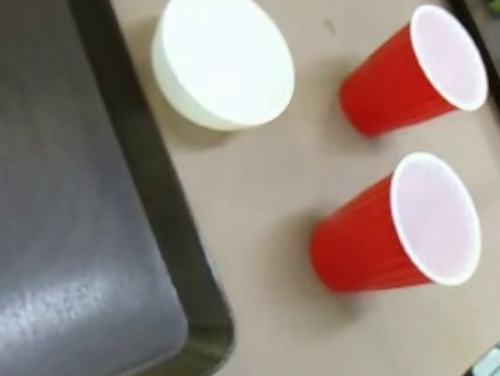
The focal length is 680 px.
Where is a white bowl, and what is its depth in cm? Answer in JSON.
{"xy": [220, 55], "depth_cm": 50.4}
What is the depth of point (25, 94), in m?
0.436
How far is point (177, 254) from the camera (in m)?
0.475
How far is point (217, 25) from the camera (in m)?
0.508
